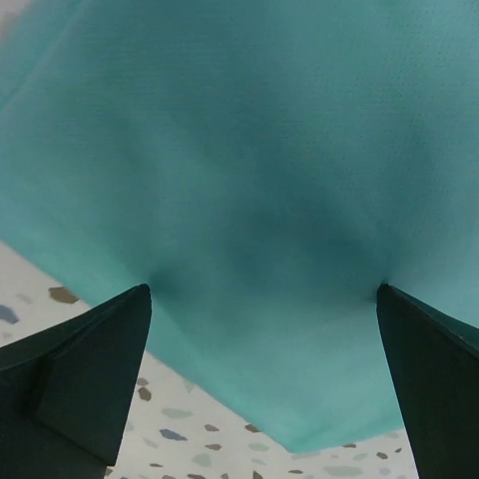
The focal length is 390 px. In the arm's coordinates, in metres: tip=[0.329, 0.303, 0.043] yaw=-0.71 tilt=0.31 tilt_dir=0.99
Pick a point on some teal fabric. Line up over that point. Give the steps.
Teal fabric: pixel (263, 160)
Going straight down, the gripper lands at: (264, 264)
Error right in the image ≈ 0.000 m
Error up in the image ≈ 0.046 m
Image right, in the arm's axes = (cos(yaw), sin(yaw)) = (cos(-0.71), sin(-0.71)) = (0.758, -0.652)
Image up, in the arm's axes = (-sin(yaw), cos(yaw)) = (0.652, 0.758)
Move = error right · image right + error up · image up = 0.000 · (0.758, -0.652) + 0.046 · (0.652, 0.758) = (0.030, 0.035) m
Target = tip + move = (0.329, 0.303) + (0.030, 0.035) = (0.359, 0.338) m
Distance to move = √(0.030² + 0.035²) = 0.046 m
Lined up before the move (within 0.02 m)? 0.046 ≥ 0.02, so no
